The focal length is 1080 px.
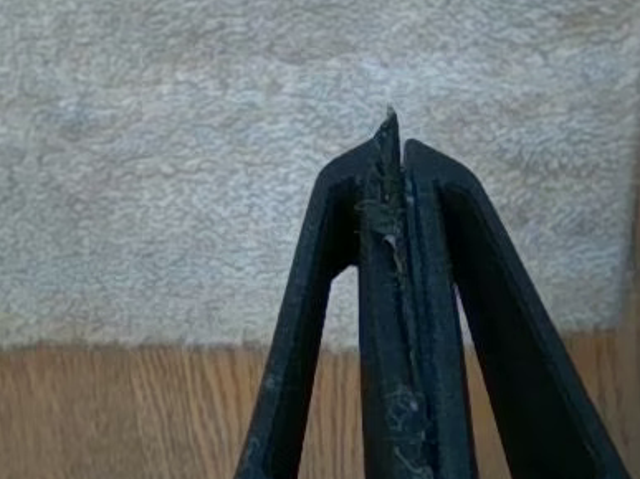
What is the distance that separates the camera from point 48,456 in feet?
1.773

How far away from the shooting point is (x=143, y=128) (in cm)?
46.3

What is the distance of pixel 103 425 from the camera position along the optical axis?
53.2cm

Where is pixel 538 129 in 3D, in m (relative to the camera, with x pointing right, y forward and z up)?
(0.092, 0.456, 0.047)

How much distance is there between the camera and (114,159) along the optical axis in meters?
0.468

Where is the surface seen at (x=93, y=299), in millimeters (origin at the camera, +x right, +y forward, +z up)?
(-105, 492, -28)

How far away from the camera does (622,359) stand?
51.7 centimetres

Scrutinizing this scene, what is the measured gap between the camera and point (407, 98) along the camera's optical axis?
0.453 metres

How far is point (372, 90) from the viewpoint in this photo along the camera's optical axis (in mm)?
452

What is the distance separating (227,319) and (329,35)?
0.137 m

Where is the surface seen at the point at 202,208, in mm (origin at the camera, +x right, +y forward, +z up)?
(-52, 474, 13)

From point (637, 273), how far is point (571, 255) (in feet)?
0.144

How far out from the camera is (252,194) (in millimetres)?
470

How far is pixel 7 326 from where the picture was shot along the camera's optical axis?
0.500 meters

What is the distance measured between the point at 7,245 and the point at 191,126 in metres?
0.103
